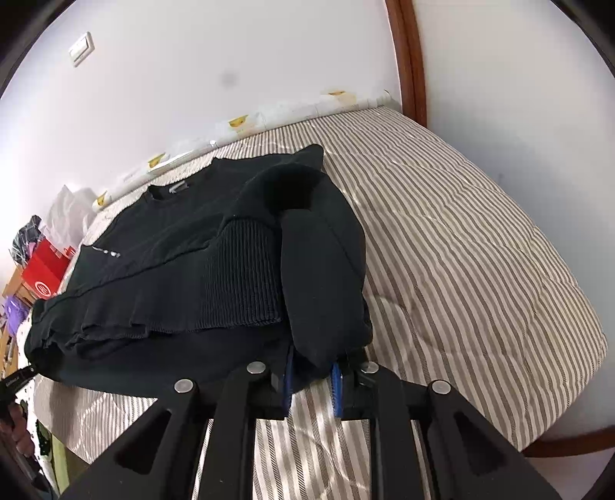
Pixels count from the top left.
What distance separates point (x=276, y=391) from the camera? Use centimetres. 6.9
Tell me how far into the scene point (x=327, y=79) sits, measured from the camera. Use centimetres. 45.8
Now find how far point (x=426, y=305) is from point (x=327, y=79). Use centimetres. 57.3
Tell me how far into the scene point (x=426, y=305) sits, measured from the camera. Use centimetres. 16.1
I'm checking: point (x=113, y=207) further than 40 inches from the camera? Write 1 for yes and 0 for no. 0
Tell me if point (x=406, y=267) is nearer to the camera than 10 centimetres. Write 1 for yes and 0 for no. 0
